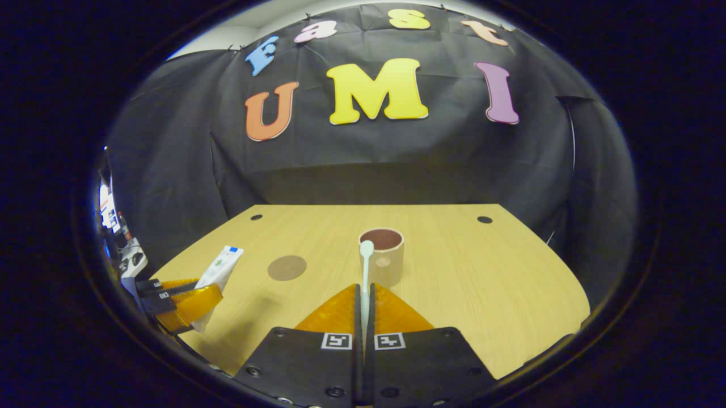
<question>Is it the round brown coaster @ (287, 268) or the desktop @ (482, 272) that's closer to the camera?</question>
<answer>The desktop.</answer>
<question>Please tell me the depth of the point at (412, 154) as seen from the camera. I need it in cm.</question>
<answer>56.8 cm.</answer>
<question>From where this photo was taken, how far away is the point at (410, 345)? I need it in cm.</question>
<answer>6.2 cm.</answer>
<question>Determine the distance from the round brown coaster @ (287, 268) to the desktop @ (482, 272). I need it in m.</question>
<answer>0.412 m.</answer>
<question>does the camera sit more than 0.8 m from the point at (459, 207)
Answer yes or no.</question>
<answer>No.</answer>
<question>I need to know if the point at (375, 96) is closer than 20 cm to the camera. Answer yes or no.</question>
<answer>No.</answer>
